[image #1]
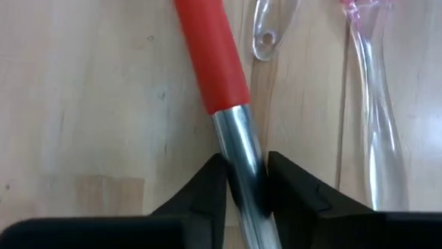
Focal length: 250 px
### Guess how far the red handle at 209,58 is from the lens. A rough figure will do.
around 90 mm

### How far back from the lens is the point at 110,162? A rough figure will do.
around 100 mm

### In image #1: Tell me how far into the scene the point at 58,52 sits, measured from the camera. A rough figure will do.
around 98 mm

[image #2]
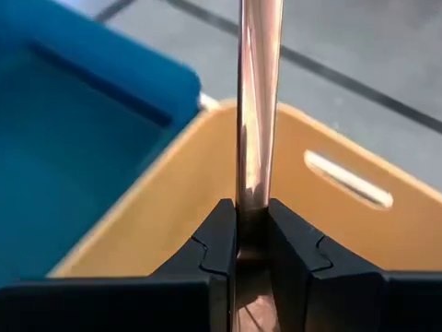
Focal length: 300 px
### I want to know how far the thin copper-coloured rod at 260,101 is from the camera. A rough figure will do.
around 87 mm

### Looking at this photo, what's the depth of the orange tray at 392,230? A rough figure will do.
around 156 mm

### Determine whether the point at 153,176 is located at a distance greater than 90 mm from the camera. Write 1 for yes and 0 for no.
1

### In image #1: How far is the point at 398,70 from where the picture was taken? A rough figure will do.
around 108 mm

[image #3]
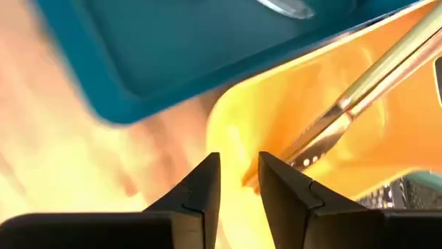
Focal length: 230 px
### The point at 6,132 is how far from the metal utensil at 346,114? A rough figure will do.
around 279 mm

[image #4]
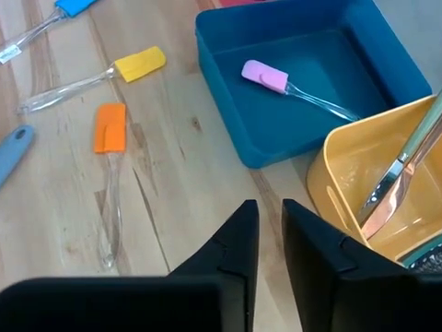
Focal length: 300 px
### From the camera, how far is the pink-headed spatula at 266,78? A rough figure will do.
around 383 mm

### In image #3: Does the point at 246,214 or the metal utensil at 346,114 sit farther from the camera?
the point at 246,214

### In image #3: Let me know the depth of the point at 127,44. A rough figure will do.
around 195 mm

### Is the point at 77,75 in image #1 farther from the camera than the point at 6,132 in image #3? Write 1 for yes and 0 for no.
0

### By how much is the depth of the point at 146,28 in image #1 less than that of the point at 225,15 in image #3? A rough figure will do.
105 mm

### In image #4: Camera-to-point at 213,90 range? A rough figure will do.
around 360 mm

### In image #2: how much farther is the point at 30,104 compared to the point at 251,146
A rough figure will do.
around 134 mm

